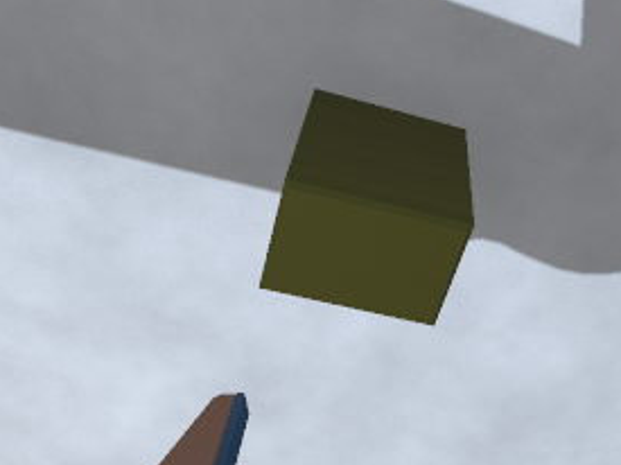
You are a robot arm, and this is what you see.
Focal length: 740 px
- Estimate the distance from the camera to point (x=143, y=195).
- 10.2 inches
- I need the actual distance from point (x=260, y=192) to the block at pixel (x=371, y=211), not the on-screen one.
- 3.0 inches
- Quick one: depth of the block at pixel (x=371, y=211)?
- 7.2 inches
- Is the distance from the camera to point (x=274, y=249) greater than the distance to point (x=274, y=129)?
- no
- I'd like the distance from the camera to point (x=276, y=120).
- 9.3 inches
- How far is point (x=436, y=100) from where the picture was taken?
- 8.8 inches
- Tell me if point (x=260, y=192) is beyond 6.1 inches from the camera.
- yes
- Please tell me the depth of point (x=617, y=161) as seen from the camera.
- 8.9 inches
